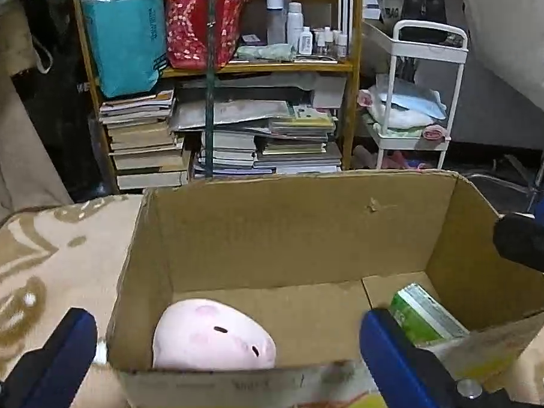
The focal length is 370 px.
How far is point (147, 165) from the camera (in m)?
1.004
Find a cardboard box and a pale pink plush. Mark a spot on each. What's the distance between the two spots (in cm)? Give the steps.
Cardboard box: pixel (301, 252), depth ≈ 29.0 cm
Pale pink plush: pixel (198, 333), depth ≈ 19.9 cm
Difference in the image plane ≈ 8.3 cm
Depth difference = 29.0 - 19.9 = 9.1 cm
Total distance = sqrt(difference in the image plane^2 + depth difference^2) = sqrt(8.3^2 + 9.1^2) = 12.3 cm
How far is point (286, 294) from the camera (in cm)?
30.8
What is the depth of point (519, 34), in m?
0.554
